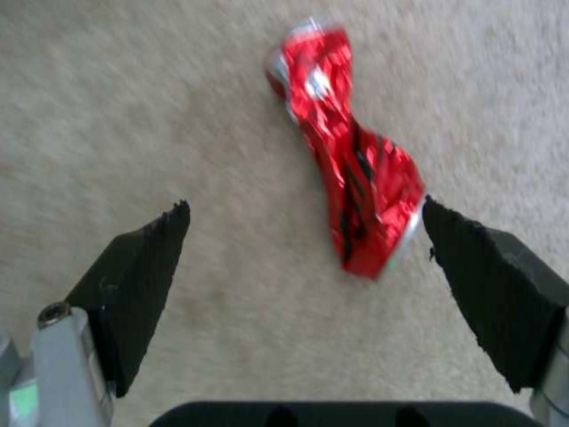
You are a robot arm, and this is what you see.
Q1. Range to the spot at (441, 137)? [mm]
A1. About 189 mm

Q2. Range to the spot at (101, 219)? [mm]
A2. About 170 mm

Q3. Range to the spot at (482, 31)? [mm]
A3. About 202 mm

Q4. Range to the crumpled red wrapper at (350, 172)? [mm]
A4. About 147 mm

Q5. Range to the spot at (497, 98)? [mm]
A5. About 195 mm

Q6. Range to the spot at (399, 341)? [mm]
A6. About 167 mm

